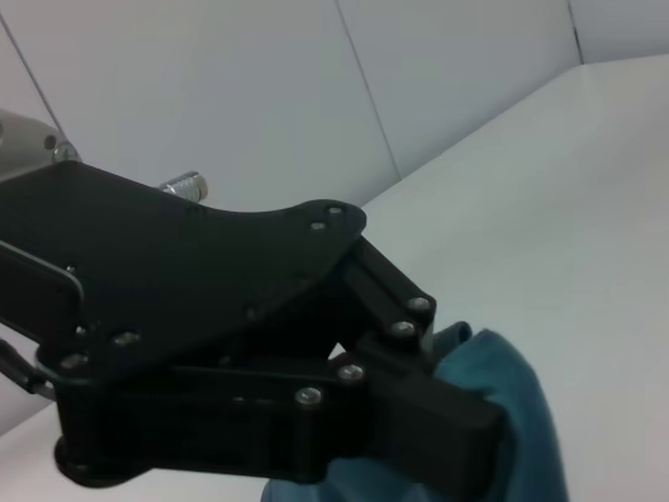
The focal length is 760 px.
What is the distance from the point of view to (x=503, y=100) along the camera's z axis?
1151 mm

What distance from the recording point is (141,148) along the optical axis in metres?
0.864

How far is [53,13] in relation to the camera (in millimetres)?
787

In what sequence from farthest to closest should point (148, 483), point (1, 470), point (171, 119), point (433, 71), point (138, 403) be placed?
point (433, 71)
point (171, 119)
point (1, 470)
point (148, 483)
point (138, 403)

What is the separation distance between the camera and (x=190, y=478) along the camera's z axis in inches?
23.37

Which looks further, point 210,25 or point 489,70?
point 489,70

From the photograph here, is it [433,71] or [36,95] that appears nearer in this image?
[36,95]

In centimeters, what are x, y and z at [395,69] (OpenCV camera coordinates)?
(8.2, -24.3, 103.4)

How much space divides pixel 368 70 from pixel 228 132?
21.5 centimetres

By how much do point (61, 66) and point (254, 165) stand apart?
248mm

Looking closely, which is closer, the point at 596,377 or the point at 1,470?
the point at 596,377

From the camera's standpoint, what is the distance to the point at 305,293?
0.176 meters

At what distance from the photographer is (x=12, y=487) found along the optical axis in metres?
0.690

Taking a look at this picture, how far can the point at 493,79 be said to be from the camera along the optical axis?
1.131 m

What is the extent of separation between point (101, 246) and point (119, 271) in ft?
0.044

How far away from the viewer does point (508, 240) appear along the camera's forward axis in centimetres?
75.2

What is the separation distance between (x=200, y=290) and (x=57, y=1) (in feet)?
2.334

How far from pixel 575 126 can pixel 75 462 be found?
35.69 inches

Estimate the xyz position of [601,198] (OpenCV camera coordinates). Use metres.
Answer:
(0.259, -0.051, 0.755)

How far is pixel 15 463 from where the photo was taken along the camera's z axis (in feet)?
2.408

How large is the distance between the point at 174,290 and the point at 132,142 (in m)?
0.722

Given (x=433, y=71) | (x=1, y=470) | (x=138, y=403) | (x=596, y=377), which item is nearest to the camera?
(x=138, y=403)

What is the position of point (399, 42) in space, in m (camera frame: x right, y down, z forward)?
(0.086, -0.277, 1.028)
